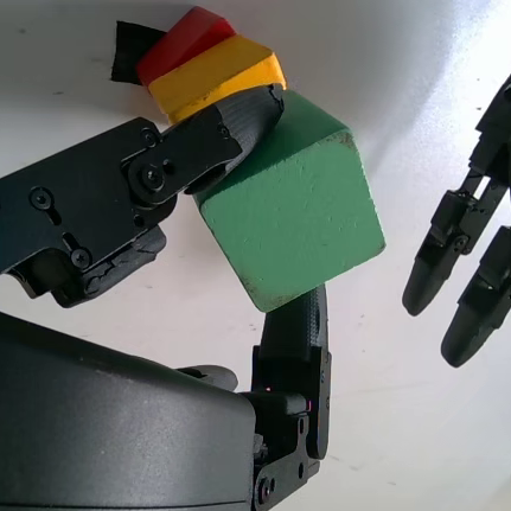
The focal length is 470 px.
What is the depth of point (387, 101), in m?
0.296
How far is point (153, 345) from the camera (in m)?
0.372
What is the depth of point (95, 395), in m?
0.065
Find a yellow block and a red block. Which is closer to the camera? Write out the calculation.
Yellow block: at (238, 64), depth ≈ 17.9 cm
Red block: at (202, 29), depth ≈ 21.2 cm
Compare the depths: 17.9 < 21.2
Closer: yellow block
